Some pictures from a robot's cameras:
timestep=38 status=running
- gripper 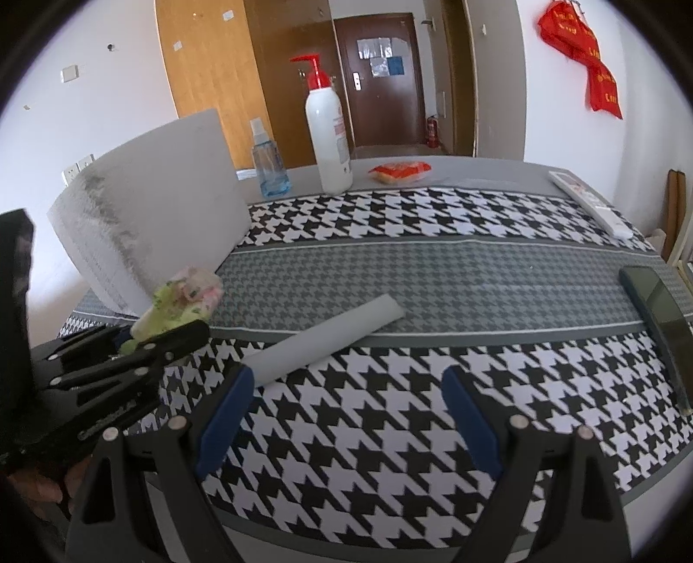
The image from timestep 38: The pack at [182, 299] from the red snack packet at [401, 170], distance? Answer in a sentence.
As the crow flies, the pack at [182, 299] to the red snack packet at [401, 170] is 0.299 metres.

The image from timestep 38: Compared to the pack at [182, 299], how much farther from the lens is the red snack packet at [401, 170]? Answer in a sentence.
The red snack packet at [401, 170] is farther from the camera than the pack at [182, 299] by 0.168 metres.

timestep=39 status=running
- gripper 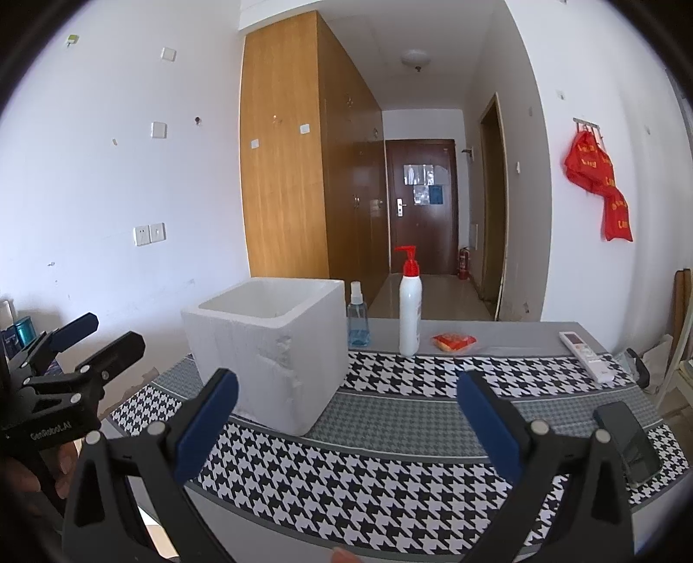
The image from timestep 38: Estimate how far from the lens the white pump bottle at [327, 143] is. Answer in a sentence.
The camera's distance to the white pump bottle at [327, 143] comes out to 0.289 metres.

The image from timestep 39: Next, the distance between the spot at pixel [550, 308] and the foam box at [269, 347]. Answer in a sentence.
A string stretched from the spot at pixel [550, 308] to the foam box at [269, 347] would measure 1.495 metres.

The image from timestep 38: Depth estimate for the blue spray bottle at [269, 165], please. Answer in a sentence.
In camera coordinates, the blue spray bottle at [269, 165] has a depth of 0.347 metres.

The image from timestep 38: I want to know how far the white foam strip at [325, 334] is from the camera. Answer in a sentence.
The scene depth at the white foam strip at [325, 334] is 0.162 metres.

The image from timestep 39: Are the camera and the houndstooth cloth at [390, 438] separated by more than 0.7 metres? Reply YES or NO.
NO

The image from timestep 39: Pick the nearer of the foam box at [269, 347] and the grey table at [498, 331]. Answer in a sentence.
Comparing the foam box at [269, 347] with the grey table at [498, 331], the nearer to the camera is the foam box.

